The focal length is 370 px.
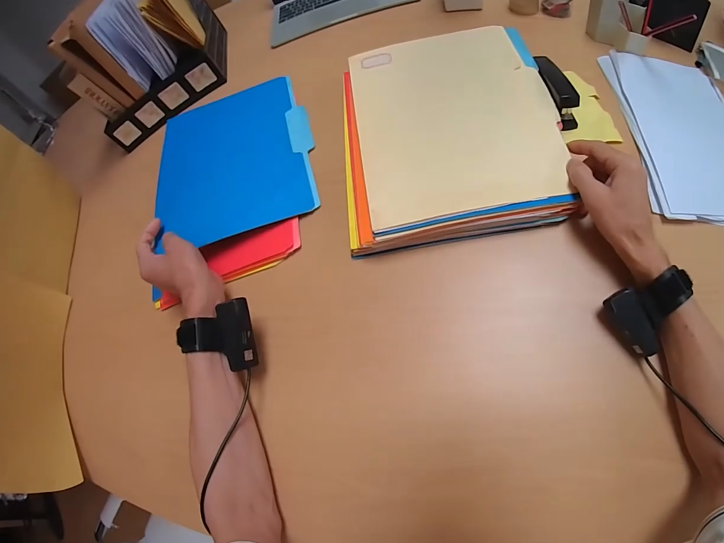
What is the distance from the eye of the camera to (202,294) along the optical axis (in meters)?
0.362

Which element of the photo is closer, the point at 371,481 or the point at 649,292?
the point at 649,292

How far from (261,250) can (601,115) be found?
0.474 metres

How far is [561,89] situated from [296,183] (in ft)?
1.138

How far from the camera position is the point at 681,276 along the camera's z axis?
23.7 cm

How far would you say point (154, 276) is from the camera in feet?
1.223

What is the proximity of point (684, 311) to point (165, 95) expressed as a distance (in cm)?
85.4

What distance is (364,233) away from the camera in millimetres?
377

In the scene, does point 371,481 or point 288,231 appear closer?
point 371,481

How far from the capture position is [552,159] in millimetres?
344

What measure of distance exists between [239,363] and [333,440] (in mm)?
123

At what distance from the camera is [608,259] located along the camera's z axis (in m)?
0.326

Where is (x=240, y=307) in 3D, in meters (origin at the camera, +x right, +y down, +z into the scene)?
(-0.124, 0.034, 0.357)

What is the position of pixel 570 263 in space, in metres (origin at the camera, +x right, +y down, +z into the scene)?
(0.215, -0.011, 0.337)

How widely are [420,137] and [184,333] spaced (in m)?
0.334

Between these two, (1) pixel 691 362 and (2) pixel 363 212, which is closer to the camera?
(1) pixel 691 362

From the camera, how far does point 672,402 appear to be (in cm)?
24.7

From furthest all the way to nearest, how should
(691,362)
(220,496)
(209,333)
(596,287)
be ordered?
1. (209,333)
2. (596,287)
3. (220,496)
4. (691,362)

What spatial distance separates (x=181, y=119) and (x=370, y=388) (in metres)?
0.524

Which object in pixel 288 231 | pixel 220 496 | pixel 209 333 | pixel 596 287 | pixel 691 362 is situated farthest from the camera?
pixel 288 231

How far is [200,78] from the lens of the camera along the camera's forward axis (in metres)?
0.582

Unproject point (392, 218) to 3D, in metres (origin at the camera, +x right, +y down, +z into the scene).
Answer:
(0.030, -0.053, 0.363)

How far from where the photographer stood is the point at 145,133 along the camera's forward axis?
641 millimetres
